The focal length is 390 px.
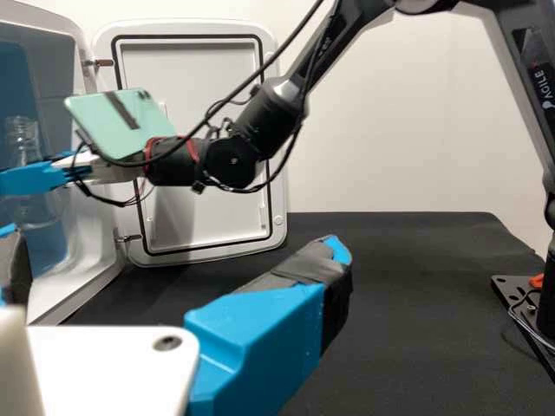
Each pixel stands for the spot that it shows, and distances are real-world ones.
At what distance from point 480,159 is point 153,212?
0.62 m

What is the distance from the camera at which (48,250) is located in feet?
1.95

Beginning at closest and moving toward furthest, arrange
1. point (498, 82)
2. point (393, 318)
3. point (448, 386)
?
point (448, 386)
point (393, 318)
point (498, 82)

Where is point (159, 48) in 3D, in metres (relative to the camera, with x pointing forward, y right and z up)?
(0.545, -0.162, 0.225)

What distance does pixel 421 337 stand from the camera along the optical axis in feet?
1.38

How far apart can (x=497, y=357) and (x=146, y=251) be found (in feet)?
1.58

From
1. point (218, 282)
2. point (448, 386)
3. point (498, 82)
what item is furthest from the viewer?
point (498, 82)

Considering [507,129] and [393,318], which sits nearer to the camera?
[393,318]

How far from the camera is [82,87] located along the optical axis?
0.53m

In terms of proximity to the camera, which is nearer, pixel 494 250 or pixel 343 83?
pixel 494 250

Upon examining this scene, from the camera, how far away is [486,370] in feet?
1.22

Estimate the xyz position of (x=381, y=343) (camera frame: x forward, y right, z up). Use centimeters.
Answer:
(41.5, 11.2, -14.3)

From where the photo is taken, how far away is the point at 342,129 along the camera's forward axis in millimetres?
770

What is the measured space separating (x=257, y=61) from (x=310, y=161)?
0.872 feet

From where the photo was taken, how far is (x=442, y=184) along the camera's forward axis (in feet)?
2.58

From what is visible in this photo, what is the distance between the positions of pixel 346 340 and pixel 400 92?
0.51 m

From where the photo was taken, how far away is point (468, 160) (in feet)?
2.51

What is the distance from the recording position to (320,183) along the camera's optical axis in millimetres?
810

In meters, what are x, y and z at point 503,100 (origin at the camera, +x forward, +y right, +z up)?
(0.726, 0.420, 0.202)

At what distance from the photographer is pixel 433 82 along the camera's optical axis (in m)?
0.73

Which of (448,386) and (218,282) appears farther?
(218,282)

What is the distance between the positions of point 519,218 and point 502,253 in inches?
9.29

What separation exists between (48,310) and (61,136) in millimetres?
240
